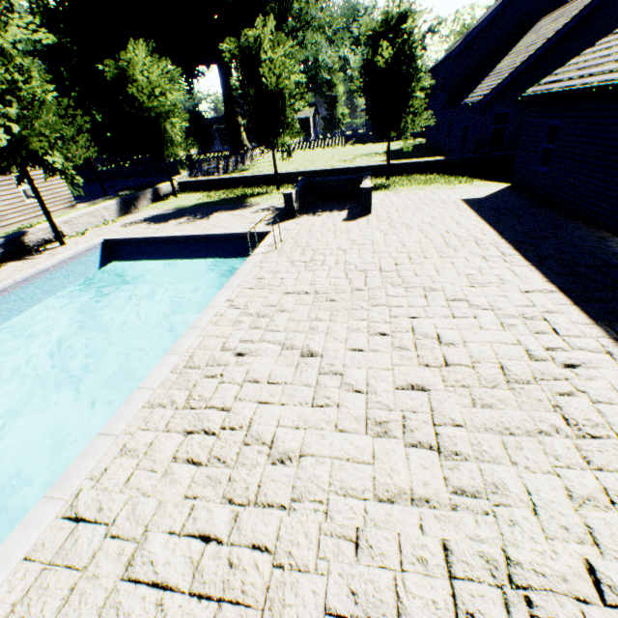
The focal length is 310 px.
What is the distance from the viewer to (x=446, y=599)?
8.10 feet

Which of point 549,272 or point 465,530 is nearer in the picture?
point 465,530

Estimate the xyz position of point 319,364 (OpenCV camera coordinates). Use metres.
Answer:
(0.16, 0.90, 5.00)

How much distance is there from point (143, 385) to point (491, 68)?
29816mm

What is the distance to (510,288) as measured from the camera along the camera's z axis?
21.2 feet

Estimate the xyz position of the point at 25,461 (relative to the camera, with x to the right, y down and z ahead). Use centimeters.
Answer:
(-570, 306, 622)

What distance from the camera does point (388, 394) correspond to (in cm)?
432

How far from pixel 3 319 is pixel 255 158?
33325 millimetres

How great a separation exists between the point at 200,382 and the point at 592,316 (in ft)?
22.2

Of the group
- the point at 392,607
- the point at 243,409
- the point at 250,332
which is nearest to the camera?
the point at 392,607

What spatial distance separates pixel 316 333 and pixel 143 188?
88.4 feet

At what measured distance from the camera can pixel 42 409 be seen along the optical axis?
7582 millimetres

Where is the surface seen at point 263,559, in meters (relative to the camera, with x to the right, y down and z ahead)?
(-0.42, 2.28, 2.82)

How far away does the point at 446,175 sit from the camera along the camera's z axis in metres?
17.7

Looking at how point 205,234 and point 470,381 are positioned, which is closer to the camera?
point 470,381

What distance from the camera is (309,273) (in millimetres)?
8070

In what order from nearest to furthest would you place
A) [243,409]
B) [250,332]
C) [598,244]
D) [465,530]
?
1. [465,530]
2. [243,409]
3. [250,332]
4. [598,244]

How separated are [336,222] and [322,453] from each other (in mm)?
9670

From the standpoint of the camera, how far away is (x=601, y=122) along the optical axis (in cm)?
869

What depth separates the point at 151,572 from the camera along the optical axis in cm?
282

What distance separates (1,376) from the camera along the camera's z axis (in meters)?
9.08

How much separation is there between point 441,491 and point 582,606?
1.16 m

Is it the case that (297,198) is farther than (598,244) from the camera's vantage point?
Yes
